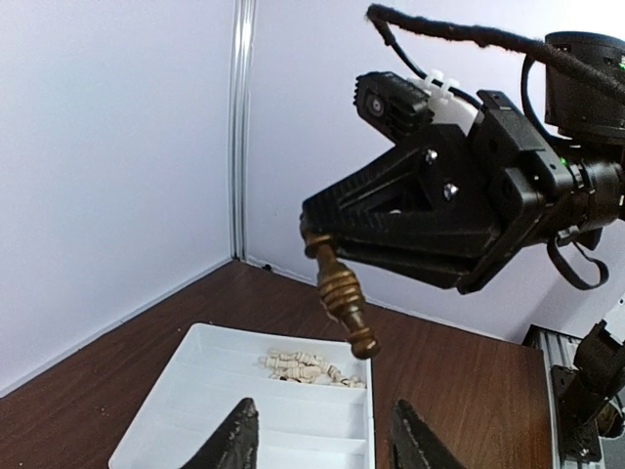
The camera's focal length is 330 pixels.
How far is the point at [150, 298] to the white tray located at [185, 410] in millimeters?
Answer:
310 millimetres
Measure how much further back the white tray located at [185, 410] is relative to the point at [433, 443]. (Unit: millimeters)
Answer:
296 millimetres
Compare the depth of the point at [583, 396] and the point at [128, 195]; which is closer to the camera?
Answer:
The point at [583, 396]
What's the 3D distance the point at [583, 396] to the point at [139, 416] in millimeters?
Answer:
584 millimetres
Checking: how far is the point at [70, 49] from my camera right now in millimeters?
Answer:
334 millimetres
Give the 3D distance separating the point at [584, 355] and the point at [70, 49]. (Unit: millimeters)
Answer:
849 millimetres
Which is further into the scene, the point at [150, 298] or the point at [139, 416]?
Answer:
The point at [150, 298]
So how far away from us is the point at [584, 355] in this picture in millimeters?
Answer:
325 millimetres
